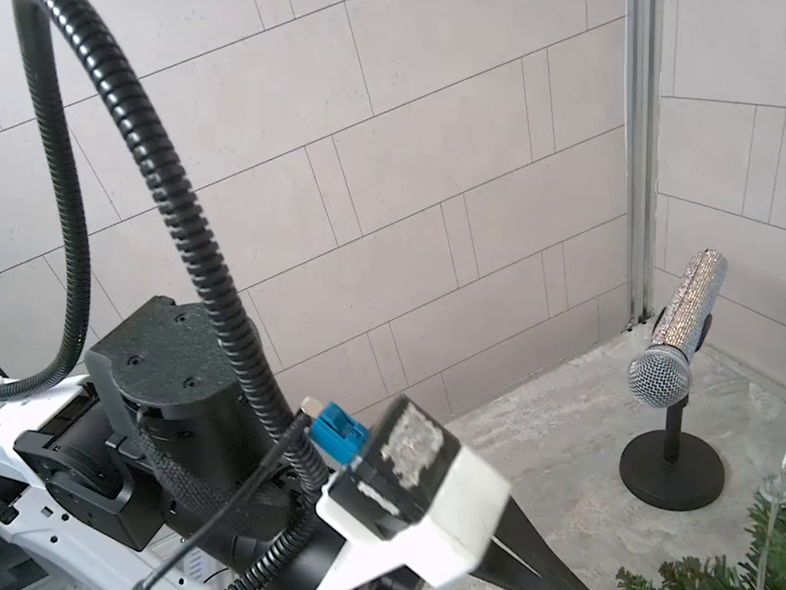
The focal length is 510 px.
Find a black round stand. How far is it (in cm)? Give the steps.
Pixel: (669, 466)
Opposite edges: (629, 489), (708, 444)
Apparent span = sqrt((708 - 629)^2 + (489 - 444)^2) = 91 px
Real span ≈ 11.9 cm
Distance from the camera = focal length * real span / apparent span = 510 * 11.9 / 91 = 66.7 cm
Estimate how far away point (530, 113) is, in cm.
70.4
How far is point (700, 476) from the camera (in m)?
0.621
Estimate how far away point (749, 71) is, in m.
0.590
